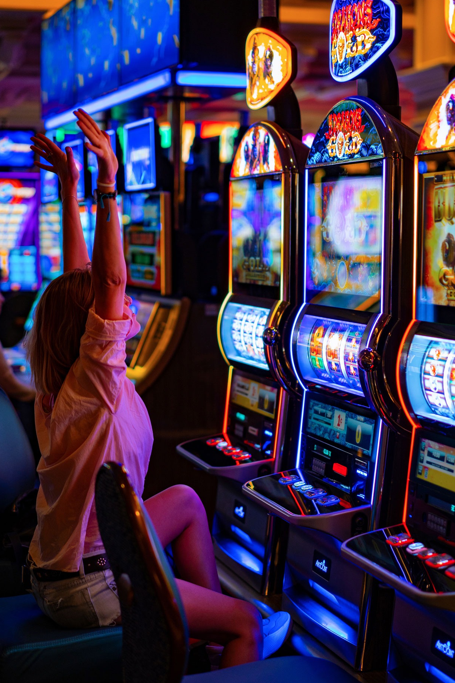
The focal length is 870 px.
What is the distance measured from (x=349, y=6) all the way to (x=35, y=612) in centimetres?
185

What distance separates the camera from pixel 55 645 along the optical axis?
1901 mm

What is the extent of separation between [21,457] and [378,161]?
1.37m

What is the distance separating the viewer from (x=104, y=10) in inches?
194

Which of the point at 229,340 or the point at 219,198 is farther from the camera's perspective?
the point at 219,198

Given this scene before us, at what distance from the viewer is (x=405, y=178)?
7.40 feet

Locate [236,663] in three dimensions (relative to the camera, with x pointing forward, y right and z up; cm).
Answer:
(199, 2, -74)

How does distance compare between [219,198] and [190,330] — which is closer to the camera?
[190,330]

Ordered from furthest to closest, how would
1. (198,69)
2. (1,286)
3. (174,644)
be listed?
(1,286) → (198,69) → (174,644)

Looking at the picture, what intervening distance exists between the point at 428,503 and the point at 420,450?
13 centimetres

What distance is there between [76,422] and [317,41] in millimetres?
8958

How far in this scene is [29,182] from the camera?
7.76 meters

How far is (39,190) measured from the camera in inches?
309

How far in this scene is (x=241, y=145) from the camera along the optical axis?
3104 mm

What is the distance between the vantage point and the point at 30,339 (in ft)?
6.86

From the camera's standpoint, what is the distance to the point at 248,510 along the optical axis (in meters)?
3.13

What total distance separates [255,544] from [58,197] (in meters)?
4.04

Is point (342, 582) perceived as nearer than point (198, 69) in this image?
Yes

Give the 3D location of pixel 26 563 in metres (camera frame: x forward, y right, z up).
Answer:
(2.12, -0.49, -0.54)

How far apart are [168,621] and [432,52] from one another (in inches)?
279

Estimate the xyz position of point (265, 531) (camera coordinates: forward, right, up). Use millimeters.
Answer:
(2998, 131, -658)

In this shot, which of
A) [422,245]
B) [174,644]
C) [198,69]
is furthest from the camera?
[198,69]

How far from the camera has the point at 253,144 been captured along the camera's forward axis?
3018 mm
